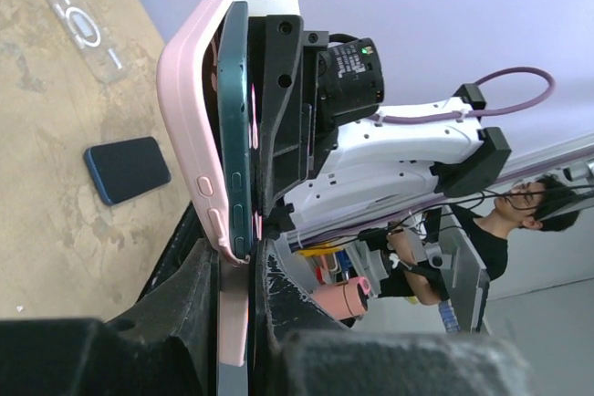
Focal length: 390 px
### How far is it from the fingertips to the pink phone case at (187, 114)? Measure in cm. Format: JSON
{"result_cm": 6.7}

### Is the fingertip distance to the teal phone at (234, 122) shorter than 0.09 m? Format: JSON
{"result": true}

